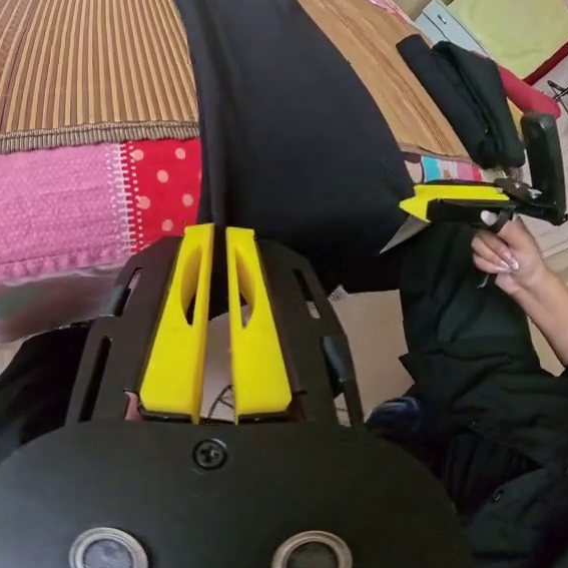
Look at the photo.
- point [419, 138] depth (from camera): 391mm
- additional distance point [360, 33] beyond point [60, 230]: 335mm
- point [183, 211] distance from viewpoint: 152mm
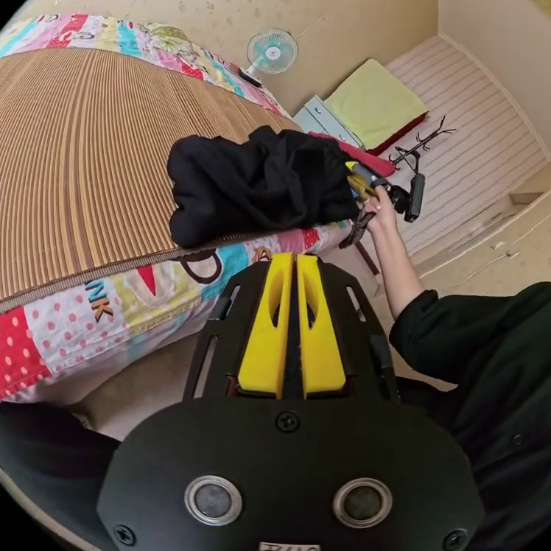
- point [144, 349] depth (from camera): 271mm
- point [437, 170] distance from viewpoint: 1568mm
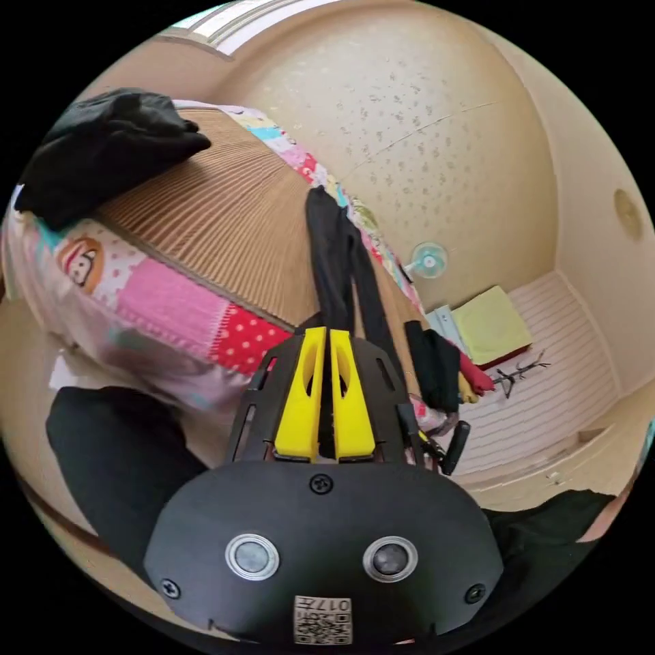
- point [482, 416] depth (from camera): 1777mm
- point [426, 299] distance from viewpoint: 2194mm
